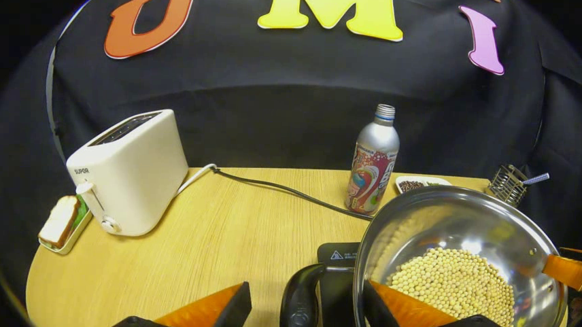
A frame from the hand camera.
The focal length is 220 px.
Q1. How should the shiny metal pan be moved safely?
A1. Keep it level and move it slowly so that its contents don't spill out.

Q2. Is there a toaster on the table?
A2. Yes, there is a toaster on the table.

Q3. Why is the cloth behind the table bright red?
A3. It isn't red; it's black.

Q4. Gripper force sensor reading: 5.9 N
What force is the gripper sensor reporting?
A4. The gripper force sensor is reporting 5.9 N.

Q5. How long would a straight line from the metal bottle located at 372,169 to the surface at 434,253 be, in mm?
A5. 148 mm.

